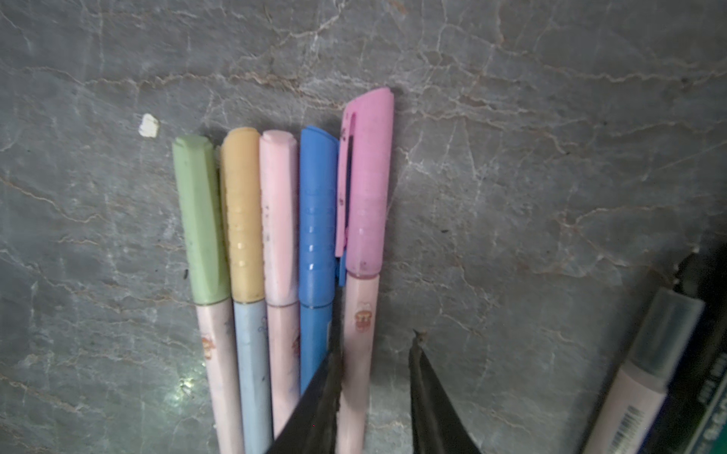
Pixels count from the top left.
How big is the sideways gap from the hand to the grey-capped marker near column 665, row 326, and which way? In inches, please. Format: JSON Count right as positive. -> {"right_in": 3.8}
